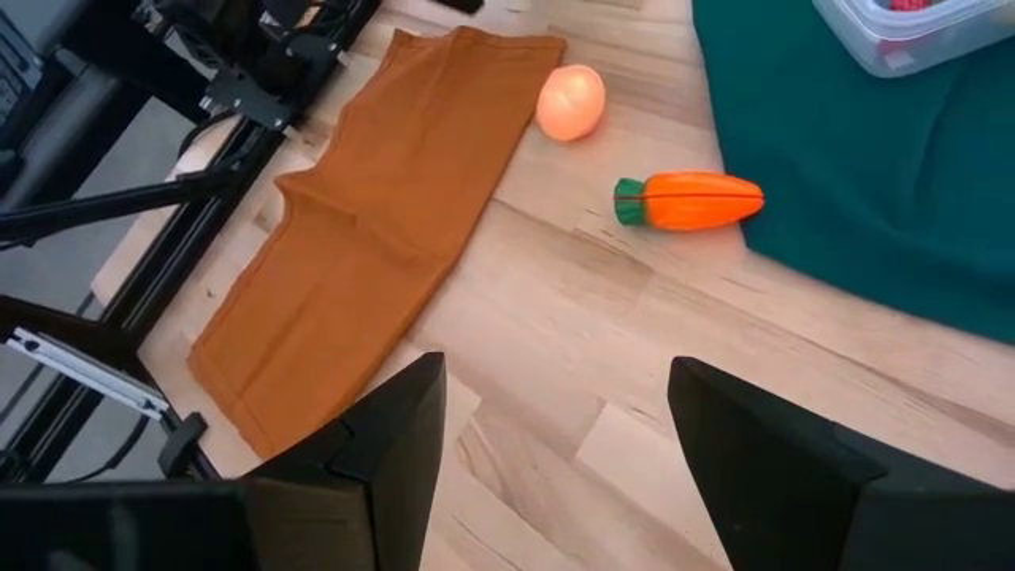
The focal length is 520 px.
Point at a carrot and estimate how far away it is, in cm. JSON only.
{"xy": [690, 200], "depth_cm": 32.0}
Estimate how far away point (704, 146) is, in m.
0.369
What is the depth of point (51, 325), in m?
0.523
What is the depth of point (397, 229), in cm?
46.3
